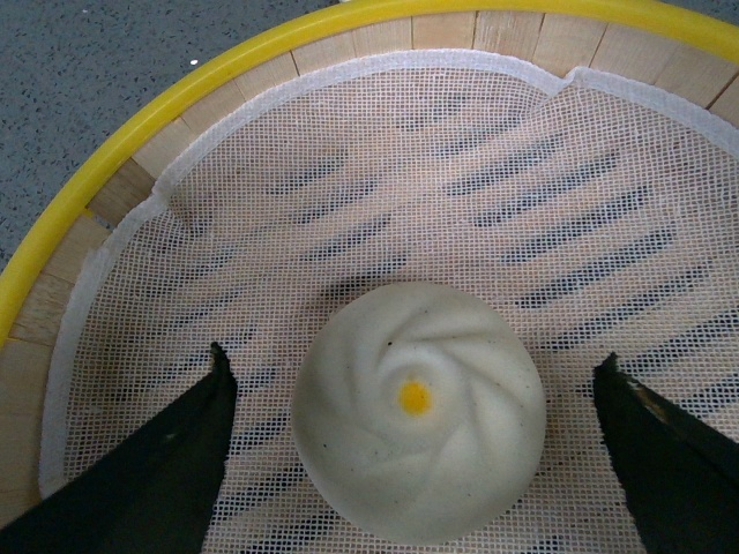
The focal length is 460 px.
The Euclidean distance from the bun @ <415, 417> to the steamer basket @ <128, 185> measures 9.6cm.
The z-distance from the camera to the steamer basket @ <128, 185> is 12.3cm.
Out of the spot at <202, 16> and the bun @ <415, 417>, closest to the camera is the bun @ <415, 417>.
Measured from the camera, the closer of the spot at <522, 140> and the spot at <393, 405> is the spot at <393, 405>.
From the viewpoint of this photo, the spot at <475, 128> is 14.2cm away.
